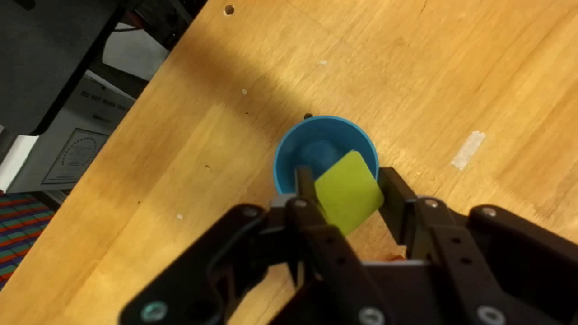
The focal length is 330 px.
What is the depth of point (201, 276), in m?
0.088
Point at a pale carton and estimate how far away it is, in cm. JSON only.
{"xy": [92, 124], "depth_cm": 89.5}
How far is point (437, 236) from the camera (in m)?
0.100
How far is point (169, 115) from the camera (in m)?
0.329
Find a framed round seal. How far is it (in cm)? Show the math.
Pixel: (78, 153)
Edge pixels: (60, 182), (92, 132)
Size in the image = √((92 − 60)² + (182 − 132)²) = 59 px
Real size ≈ 16.7 cm
Distance from the camera = focal length × real size / size in the image = 330 × 16.7 / 59 = 93.4 cm
